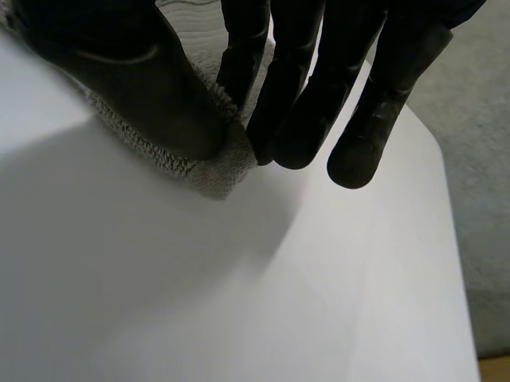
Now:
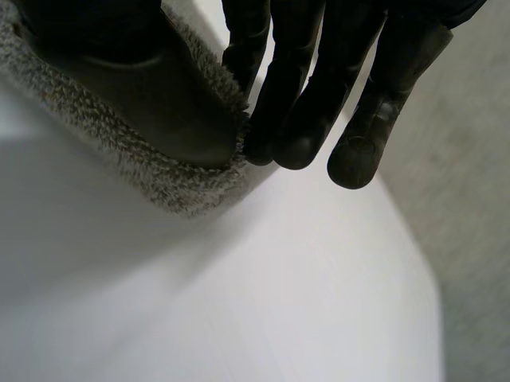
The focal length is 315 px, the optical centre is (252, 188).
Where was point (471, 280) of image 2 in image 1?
[473, 125]
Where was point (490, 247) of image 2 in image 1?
[486, 80]
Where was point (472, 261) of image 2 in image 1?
[469, 104]
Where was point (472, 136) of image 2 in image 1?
out of view
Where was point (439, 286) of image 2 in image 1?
[441, 143]
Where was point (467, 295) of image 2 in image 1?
[472, 143]
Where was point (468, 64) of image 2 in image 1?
out of view
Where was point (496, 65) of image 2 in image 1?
out of view
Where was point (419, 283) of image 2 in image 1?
[415, 138]
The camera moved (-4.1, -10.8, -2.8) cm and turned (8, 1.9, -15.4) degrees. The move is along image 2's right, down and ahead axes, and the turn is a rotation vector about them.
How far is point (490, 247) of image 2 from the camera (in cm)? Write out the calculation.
Same point in image 1: (486, 80)
Lens distortion: small
Without the rotation = (486, 80) rotated by (-8, -1.9, 15.4) degrees = (479, 189)
Disparity in y = 189 - 247 = -58 px
Pixels from centre = 189 - 188 = 1 px
Depth = (focal length * move down - pixels from centre * move ahead) / disparity = (315 * (-10.8) - 1 * (-2.8)) / (-58) = (-3402 - (-2.8)) / (-58) = -3399.2 / (-58) = 58.6 cm
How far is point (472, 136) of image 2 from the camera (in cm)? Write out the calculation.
Same point in image 1: out of view, so can't triangulate
Estimated depth ~ 55.2 cm
